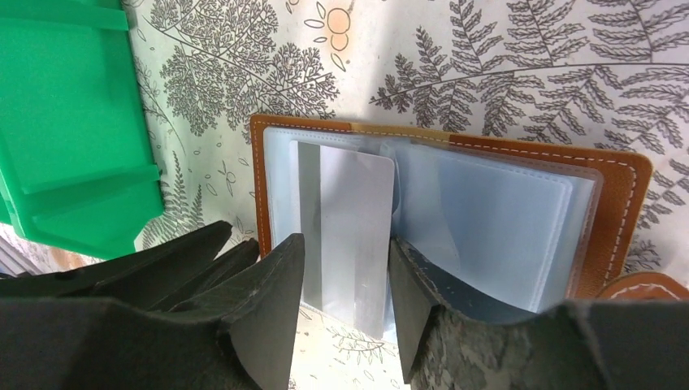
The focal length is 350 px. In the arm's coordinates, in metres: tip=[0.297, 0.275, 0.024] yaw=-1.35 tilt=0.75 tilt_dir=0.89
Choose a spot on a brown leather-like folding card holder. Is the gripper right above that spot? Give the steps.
Brown leather-like folding card holder: pixel (618, 171)
Where the gripper would land: (350, 238)
Offset right in the image: about 0.089 m
Offset up in the image: about 0.037 m
Image right, in the arm's axes = (cos(yaw), sin(yaw)) = (cos(-1.35), sin(-1.35)) = (0.219, -0.976)
Image up, in the arm's axes = (-sin(yaw), cos(yaw)) = (0.976, 0.219)
Move = offset right * image right + offset up * image up = 0.089 * (0.219, -0.976) + 0.037 * (0.976, 0.219) = (0.056, -0.079) m
New position = tip + move = (0.297, 0.275) + (0.056, -0.079) = (0.353, 0.196) m
Length of the move = sqrt(0.056^2 + (-0.079)^2) = 0.097 m
Lined up (within 0.02 m)? 0.097 >= 0.02, so no
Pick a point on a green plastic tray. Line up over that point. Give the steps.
Green plastic tray: pixel (80, 190)
Where the gripper would land: (350, 238)
Offset right in the image: about -0.144 m
Offset up in the image: about 0.012 m
Image right, in the arm's axes = (cos(yaw), sin(yaw)) = (cos(-1.35), sin(-1.35)) = (0.219, -0.976)
Image up, in the arm's axes = (-sin(yaw), cos(yaw)) = (0.976, 0.219)
Move = offset right * image right + offset up * image up = -0.144 * (0.219, -0.976) + 0.012 * (0.976, 0.219) = (-0.020, 0.143) m
New position = tip + move = (0.297, 0.275) + (-0.020, 0.143) = (0.277, 0.418) m
Length of the move = sqrt((-0.020)^2 + 0.143^2) = 0.144 m
Lined up before the move (within 0.02 m)? 0.144 >= 0.02, so no
